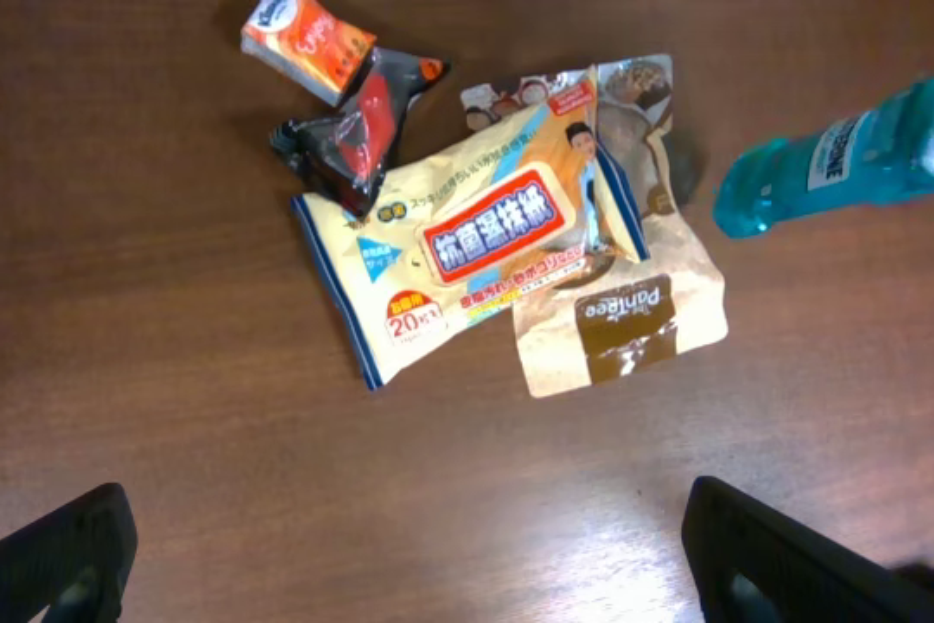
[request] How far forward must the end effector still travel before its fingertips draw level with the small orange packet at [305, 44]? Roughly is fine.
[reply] 0.33 metres
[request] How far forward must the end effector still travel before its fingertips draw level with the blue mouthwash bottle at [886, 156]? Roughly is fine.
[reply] 0.23 metres
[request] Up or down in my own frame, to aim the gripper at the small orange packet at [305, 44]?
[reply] Up
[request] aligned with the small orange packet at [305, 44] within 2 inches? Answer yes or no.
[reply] No
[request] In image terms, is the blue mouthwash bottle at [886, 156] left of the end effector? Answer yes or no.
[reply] No
